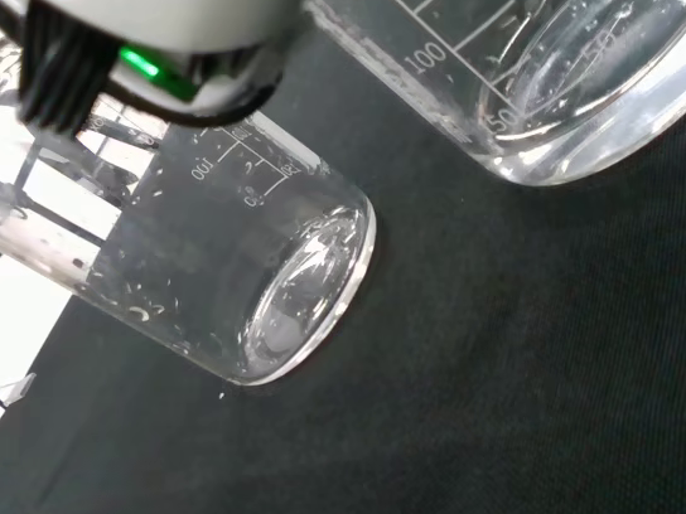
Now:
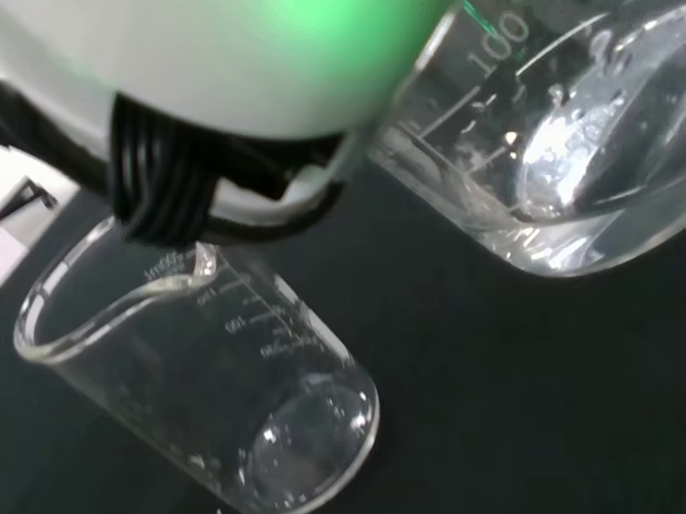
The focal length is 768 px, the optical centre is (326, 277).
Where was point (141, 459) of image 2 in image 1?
[165, 364]
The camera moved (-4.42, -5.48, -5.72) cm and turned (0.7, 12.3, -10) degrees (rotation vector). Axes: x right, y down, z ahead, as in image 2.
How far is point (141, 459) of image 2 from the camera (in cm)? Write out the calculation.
In image 1: (165, 364)
Lens distortion: small
Without the rotation = (165, 364) rotated by (-0.7, -12.3, 10) degrees = (-33, 334)
Parallax in x = -33 - 141 = -174 px
Pixels from centre = -33 - 326 = -359 px
Depth = (focal length * move right - pixels from centre * move ahead) / parallax = (768 * (-4.42) - (-359) * (-5.72)) / (-174) = (-3394.56 - 2053.48) / (-174) = -5448.04 / (-174) = 31.3 cm
